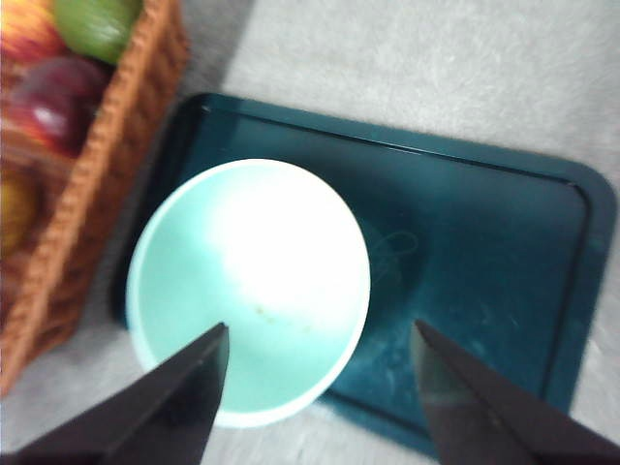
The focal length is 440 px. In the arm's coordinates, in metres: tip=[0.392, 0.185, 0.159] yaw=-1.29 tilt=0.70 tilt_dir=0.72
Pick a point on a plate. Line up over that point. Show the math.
Plate: at (484, 292)
Spot straight below the gripper: (392, 339)
Error right in the image ≈ 0.048 m
Error up in the image ≈ 0.025 m
Image right, in the arm's axes = (cos(yaw), sin(yaw)) = (cos(-1.29), sin(-1.29)) = (0.277, -0.961)
Image up, in the arm's axes = (-sin(yaw), cos(yaw)) = (0.961, 0.277)
Move = error right × image right + error up × image up = 0.048 × (0.277, -0.961) + 0.025 × (0.961, 0.277) = (0.037, -0.039) m
Target = tip + move = (0.392, 0.185) + (0.037, -0.039) = (0.429, 0.146) m
Distance to move = √(0.037² + (-0.039)²) = 0.054 m
Lined up to begin with (within 0.02 m)? 0.054 ≥ 0.02, so no
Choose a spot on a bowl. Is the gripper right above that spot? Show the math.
Bowl: at (247, 292)
Spot straight below the gripper: (392, 339)
Error right in the image ≈ -0.085 m
Error up in the image ≈ 0.027 m
Image right, in the arm's axes = (cos(yaw), sin(yaw)) = (cos(-1.29), sin(-1.29)) = (0.277, -0.961)
Image up, in the arm's axes = (-sin(yaw), cos(yaw)) = (0.961, 0.277)
Move = error right × image right + error up × image up = -0.085 × (0.277, -0.961) + 0.027 × (0.961, 0.277) = (0.002, 0.089) m
Target = tip + move = (0.392, 0.185) + (0.002, 0.089) = (0.394, 0.274) m
Distance to move = √(0.002² + 0.089²) = 0.089 m
Lined up (within 0.02 m)? 0.089 ≥ 0.02, so no
